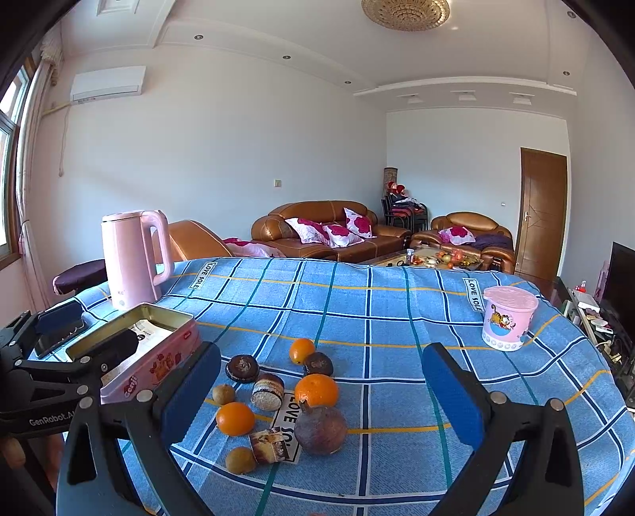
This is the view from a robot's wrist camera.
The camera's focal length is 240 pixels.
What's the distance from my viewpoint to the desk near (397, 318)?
approximately 417 mm
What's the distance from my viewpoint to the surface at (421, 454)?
approximately 166 mm
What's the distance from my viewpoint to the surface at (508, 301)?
approximately 296 mm
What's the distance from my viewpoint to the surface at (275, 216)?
approximately 2654 mm
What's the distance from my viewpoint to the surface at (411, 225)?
approximately 3716 mm
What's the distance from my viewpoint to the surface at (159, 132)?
approximately 1694 mm
